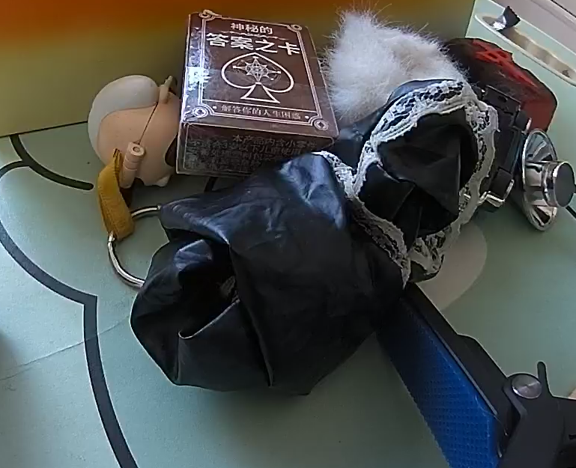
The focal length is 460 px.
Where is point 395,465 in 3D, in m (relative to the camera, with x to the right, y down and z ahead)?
(0.028, 0.056, 0.100)

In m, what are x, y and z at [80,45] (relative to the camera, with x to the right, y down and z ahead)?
(-0.069, -0.063, 0.134)

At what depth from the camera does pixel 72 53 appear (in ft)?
0.442

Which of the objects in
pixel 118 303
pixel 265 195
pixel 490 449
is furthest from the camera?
pixel 118 303

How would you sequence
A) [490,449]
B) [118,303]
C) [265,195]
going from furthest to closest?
[118,303], [265,195], [490,449]

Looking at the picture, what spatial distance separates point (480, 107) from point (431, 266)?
4.3cm

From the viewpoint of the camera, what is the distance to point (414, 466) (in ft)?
0.328

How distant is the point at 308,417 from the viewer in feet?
0.344

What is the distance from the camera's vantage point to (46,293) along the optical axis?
0.365 ft

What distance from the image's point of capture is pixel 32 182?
13.6 centimetres

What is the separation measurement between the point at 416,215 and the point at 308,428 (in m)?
0.054

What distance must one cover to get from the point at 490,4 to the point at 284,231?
377 millimetres

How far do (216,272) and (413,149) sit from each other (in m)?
0.045

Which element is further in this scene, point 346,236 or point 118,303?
point 118,303

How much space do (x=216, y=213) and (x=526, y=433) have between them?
0.071 m

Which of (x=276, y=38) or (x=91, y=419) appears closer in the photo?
(x=91, y=419)

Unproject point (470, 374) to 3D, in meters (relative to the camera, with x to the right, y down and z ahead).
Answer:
(0.037, 0.028, 0.083)

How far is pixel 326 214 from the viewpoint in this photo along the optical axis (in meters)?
0.091

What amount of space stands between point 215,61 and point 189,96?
1.7cm

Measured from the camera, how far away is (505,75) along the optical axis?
18.4 centimetres

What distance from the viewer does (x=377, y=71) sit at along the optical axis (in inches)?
4.67

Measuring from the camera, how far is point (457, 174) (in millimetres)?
93

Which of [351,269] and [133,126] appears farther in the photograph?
[133,126]
